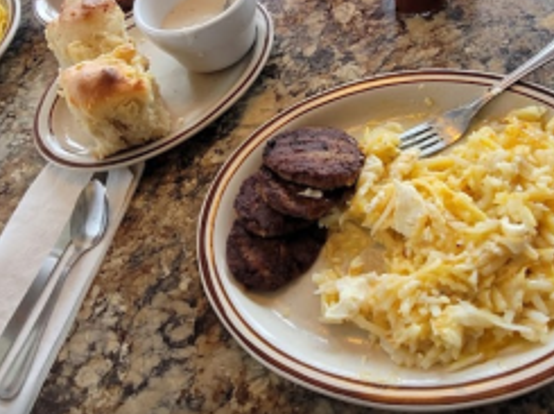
Judging by eye, the silver fork @ (464,114) is 17 inches from the camera.
Seen from the camera, of the spoon @ (82,243) and the spot at pixel (283,66) the further one is the spot at pixel (283,66).
Of the scrambled egg @ (473,240) and the small ceramic bowl, the one nearer the lens is the scrambled egg.
Between the spot at pixel (59,308) and the spot at pixel (457,333), the lens is nearest to the spot at pixel (457,333).
The z-distance from the camera to the spot at pixel (68,245) is 17 inches.
